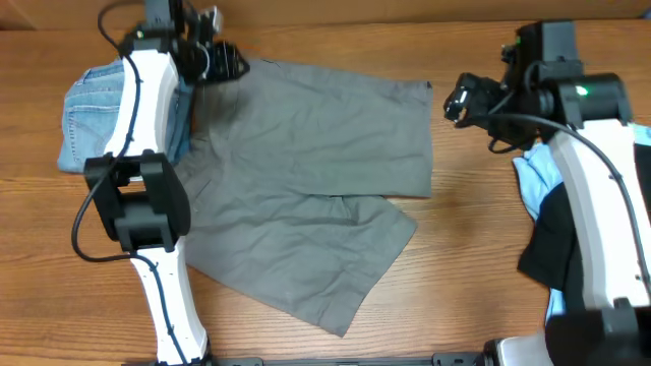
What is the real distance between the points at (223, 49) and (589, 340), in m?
0.681
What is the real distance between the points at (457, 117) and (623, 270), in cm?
31.0
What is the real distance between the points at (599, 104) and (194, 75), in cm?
60.3
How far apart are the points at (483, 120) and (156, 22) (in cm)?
50.8
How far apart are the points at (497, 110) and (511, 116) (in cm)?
3.1
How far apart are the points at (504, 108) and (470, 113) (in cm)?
4.8
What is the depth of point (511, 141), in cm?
65.2
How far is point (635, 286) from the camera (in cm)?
40.3
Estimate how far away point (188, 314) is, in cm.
66.0
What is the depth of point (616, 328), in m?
0.390
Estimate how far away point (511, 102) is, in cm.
58.2
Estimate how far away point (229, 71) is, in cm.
81.1
